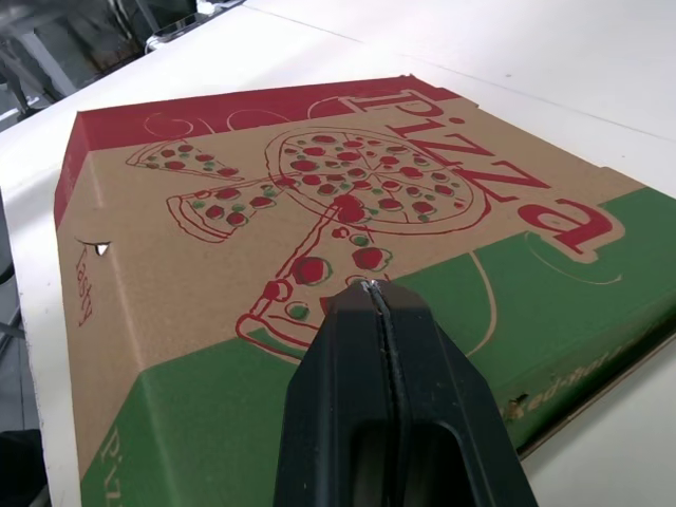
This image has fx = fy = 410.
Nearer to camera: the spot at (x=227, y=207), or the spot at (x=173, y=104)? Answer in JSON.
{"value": "spot at (x=227, y=207)"}

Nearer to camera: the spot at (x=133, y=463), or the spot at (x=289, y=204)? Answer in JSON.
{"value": "spot at (x=133, y=463)"}

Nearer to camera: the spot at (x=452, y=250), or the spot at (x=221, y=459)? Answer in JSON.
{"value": "spot at (x=221, y=459)"}

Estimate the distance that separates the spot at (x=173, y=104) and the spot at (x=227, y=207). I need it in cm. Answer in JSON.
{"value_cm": 9.8}

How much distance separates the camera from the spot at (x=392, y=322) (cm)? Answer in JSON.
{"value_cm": 7.3}

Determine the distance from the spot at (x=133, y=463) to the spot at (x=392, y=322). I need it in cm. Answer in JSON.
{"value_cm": 6.6}

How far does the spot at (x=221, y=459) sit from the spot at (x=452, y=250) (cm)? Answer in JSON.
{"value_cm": 9.2}

